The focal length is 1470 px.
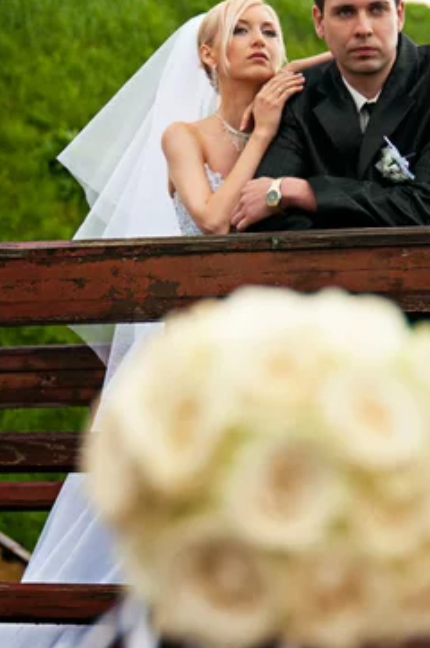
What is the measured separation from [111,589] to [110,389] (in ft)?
3.70

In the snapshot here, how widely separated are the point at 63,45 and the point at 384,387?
12.9 metres

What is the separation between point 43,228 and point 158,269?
8.67 meters

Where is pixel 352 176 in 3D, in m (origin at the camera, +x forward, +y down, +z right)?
(4.33, -0.44, 0.41)

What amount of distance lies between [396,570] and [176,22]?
13337mm

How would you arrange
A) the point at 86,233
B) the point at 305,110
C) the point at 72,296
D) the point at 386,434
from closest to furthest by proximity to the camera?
1. the point at 386,434
2. the point at 72,296
3. the point at 305,110
4. the point at 86,233

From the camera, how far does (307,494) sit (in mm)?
1251

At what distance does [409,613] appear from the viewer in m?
1.30

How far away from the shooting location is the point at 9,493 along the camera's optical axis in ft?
19.3

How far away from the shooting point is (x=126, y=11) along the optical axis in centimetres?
1425

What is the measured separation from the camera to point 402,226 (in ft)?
12.9

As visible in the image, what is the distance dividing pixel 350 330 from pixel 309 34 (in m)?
13.3

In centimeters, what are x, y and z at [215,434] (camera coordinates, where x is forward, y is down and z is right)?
(126, 9, 0)

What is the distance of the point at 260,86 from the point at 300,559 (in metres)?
4.01

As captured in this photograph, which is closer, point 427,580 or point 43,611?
point 427,580

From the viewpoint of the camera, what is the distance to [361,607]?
1274 millimetres

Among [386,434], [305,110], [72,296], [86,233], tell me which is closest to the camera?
[386,434]

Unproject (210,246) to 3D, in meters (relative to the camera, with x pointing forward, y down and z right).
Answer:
(3.68, -0.20, -0.01)

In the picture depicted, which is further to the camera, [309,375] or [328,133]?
[328,133]

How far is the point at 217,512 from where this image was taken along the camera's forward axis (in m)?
1.26

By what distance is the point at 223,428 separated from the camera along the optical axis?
126 cm

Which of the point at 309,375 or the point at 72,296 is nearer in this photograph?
the point at 309,375

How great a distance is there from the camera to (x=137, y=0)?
14398mm
